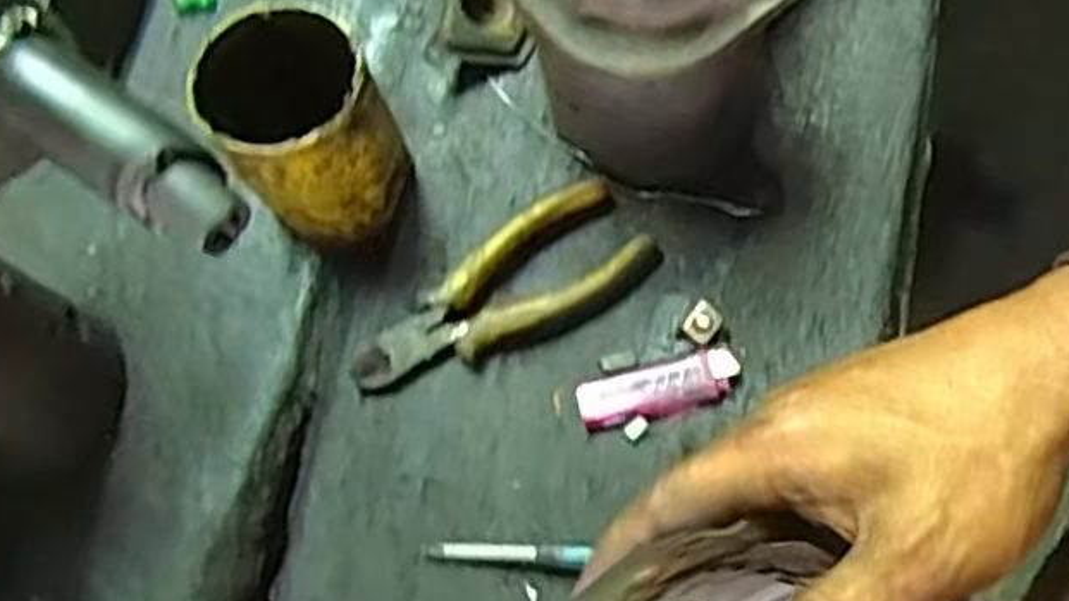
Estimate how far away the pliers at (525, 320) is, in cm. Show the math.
Opposite edges: (351, 375), (613, 199)
Physical size parallel to the image plane ≈ 15.8 cm
Apparent size = √((613 − 351)² + (375 − 199)²) = 316 px
Focal length ≈ 1060 px
Depth = focal length × physical size / apparent size = 1060 × 15.8 / 316 = 53.0 cm
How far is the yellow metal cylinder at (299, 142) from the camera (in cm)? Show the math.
Opposite edges: (225, 19), (381, 239)
Physical size parallel to the image plane ≈ 12.9 cm
Apparent size = √((381 − 225)² + (239 − 19)²) = 270 px
Depth = focal length × physical size / apparent size = 1060 × 12.9 / 270 = 50.6 cm
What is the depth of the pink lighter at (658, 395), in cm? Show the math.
Opposite edges: (577, 412), (741, 367)
Physical size parallel to the image plane ≈ 8.3 cm
Apparent size = √((741 − 577)² + (412 − 367)²) = 170 px
Depth = focal length × physical size / apparent size = 1060 × 8.3 / 170 = 51.8 cm
